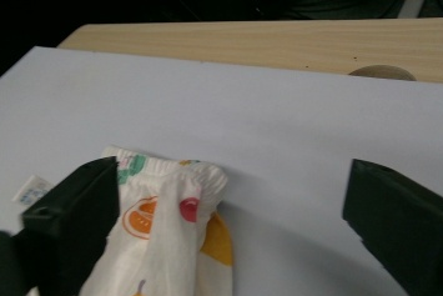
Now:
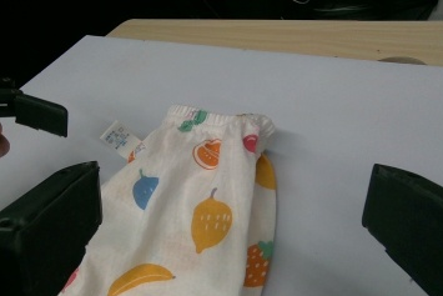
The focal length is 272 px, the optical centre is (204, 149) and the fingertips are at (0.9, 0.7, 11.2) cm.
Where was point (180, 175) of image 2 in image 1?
[110, 250]
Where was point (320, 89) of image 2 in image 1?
[286, 115]
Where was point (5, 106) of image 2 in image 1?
out of view
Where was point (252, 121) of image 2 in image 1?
[194, 176]
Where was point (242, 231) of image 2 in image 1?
out of view
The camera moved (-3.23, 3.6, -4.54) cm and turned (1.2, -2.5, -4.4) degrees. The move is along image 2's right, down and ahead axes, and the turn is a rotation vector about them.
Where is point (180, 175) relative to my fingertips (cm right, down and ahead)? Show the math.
Same point in image 1: (110, 250)
Lens distortion: small
Without the rotation = (110, 250) rotated by (-1.2, 2.5, 4.4) degrees = (115, 248)
Shift in y = 248 - 175 = 73 px
Pixels from centre = 248 - 149 = 99 px
Depth = (focal length * move down - pixels from centre * move ahead) / shift = (272 * 3.6 - 99 * (-4.54)) / 73 = (979.2 - (-449.46)) / 73 = 1428.66 / 73 = 19.6 cm
Right of the camera = (x - centre x) * depth / focal length = (180 - 204) * 19.6 / 272 = -1.7 cm
Down from the camera = (y - centre y) * depth / focal length = (175 - 149) * 19.6 / 272 = 1.9 cm
From the fingertips = (right, down, depth) - fingertips = (-1.7, 1.9, 19.6) - (0.9, 0.7, 11.2) = (-2.6, 1.2, 8.4) cm
Between the fingers? no
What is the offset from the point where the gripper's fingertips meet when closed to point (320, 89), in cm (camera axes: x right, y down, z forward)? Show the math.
Same point in image 1: (286, 115)
Lens distortion: small
Without the rotation = (286, 115) rotated by (-1.2, 2.5, 4.4) degrees = (301, 127)
Shift in y = 127 - 89 = 38 px
Pixels from centre = 127 - 149 = -22 px
Depth = (focal length * move down - pixels from centre * move ahead) / shift = (272 * 3.6 - (-22) * (-4.54)) / 38 = (979.2 - 99.88) / 38 = 879.32 / 38 = 23.1 cm
Right of the camera = (x - centre x) * depth / focal length = (320 - 204) * 23.1 / 272 = 9.9 cm
Down from the camera = (y - centre y) * depth / focal length = (89 - 149) * 23.1 / 272 = -5.1 cm
From the fingertips = (right, down, depth) - fingertips = (9.9, -5.1, 23.1) - (0.9, 0.7, 11.2) = (9.0, -5.8, 11.9) cm
Between the fingers? no
